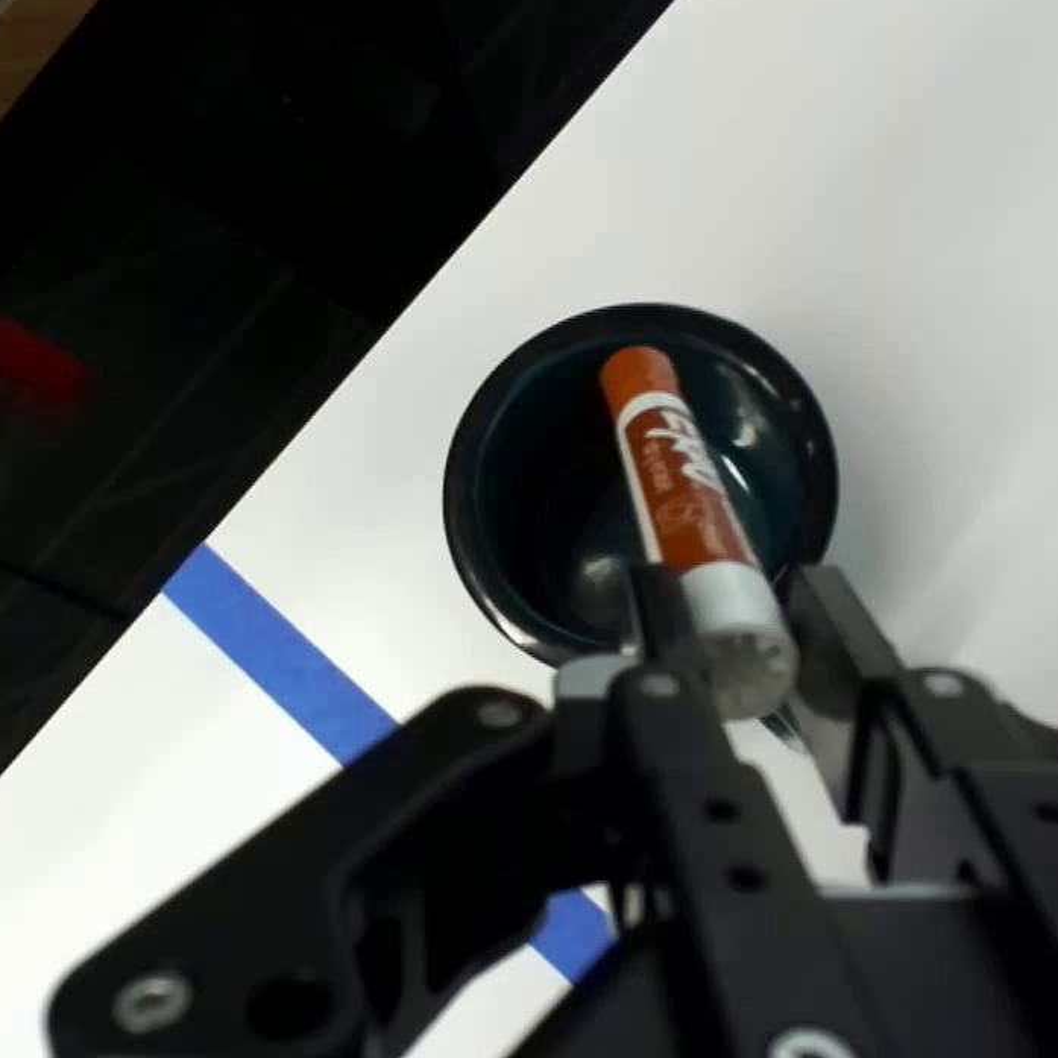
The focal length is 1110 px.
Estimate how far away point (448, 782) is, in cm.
10.8
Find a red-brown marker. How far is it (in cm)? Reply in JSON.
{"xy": [694, 539], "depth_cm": 18.5}
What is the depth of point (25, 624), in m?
1.347
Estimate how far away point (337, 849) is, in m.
0.098
